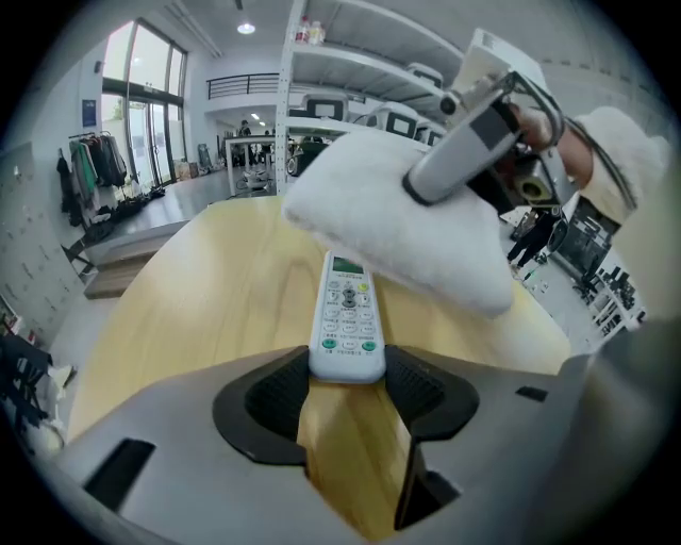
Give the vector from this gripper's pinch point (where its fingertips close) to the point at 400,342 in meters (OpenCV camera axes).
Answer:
(0.038, 0.005, 0.011)

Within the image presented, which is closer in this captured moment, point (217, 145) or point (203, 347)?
point (203, 347)

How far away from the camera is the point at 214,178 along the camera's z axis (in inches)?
123.00

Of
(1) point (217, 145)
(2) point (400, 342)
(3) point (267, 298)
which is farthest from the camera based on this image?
(1) point (217, 145)

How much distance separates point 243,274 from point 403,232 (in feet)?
0.560

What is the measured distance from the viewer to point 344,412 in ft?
0.263

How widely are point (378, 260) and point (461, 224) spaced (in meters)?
0.067

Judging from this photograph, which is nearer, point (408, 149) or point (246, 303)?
point (408, 149)

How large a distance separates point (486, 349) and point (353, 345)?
139mm

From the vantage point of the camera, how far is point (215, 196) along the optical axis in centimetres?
189.9

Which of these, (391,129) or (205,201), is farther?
(205,201)

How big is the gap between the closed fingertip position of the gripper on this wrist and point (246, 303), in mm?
106

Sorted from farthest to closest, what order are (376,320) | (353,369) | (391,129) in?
(391,129) → (376,320) → (353,369)

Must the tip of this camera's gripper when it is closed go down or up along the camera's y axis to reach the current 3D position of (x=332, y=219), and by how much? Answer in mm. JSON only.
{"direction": "up", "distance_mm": 86}

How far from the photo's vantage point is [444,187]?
9.4cm

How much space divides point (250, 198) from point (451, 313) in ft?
1.743

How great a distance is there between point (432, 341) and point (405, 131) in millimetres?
1290

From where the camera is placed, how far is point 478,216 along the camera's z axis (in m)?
0.097

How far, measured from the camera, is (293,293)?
152 millimetres

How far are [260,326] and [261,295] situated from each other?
0.035 m

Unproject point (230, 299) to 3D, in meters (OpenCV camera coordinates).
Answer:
(-0.112, 0.028, 0.137)

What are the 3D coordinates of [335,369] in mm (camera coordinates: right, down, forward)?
(-4, 46, 68)

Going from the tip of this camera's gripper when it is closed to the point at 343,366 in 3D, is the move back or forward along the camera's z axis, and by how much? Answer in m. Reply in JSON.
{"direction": "back", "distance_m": 0.041}

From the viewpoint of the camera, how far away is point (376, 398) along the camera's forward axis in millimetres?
88

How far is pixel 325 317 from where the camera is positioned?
0.294 ft

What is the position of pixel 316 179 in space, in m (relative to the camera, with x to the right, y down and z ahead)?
(-0.019, -0.062, 0.099)

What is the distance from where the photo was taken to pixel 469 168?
0.082 m
